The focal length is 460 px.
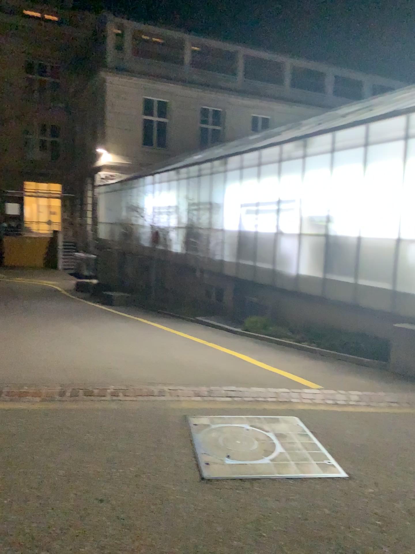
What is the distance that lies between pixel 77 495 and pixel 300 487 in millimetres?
1491

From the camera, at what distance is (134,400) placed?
4.55 meters

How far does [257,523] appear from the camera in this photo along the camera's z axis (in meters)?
2.75

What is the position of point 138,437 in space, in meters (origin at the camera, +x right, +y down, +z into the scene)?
(-0.56, 1.37, 3.79)

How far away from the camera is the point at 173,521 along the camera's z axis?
2723mm

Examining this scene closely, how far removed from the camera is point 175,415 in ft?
14.0

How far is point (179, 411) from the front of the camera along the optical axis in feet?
14.4

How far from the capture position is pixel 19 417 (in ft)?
13.2

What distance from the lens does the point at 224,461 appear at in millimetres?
3457

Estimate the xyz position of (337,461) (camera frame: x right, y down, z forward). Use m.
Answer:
(1.02, 1.48, 3.59)

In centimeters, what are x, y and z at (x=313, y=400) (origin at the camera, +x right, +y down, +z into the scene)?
(112, 136, 483)

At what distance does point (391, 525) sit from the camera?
9.19 feet

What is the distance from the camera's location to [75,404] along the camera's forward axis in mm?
4352

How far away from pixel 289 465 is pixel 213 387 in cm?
163
